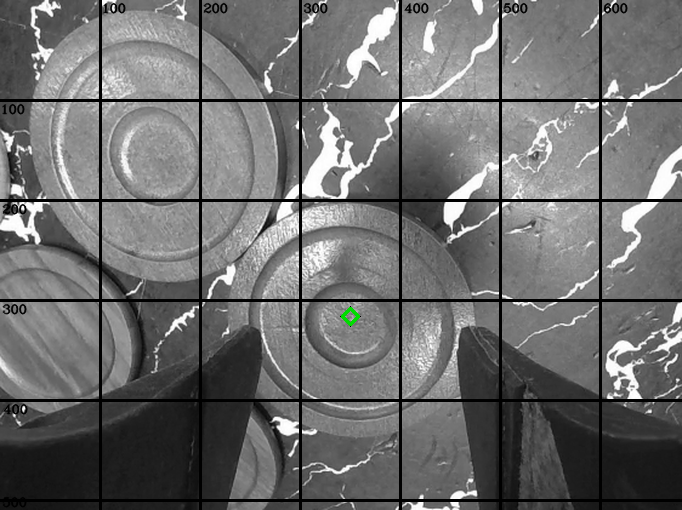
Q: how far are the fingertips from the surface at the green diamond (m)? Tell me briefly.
0.063 metres.
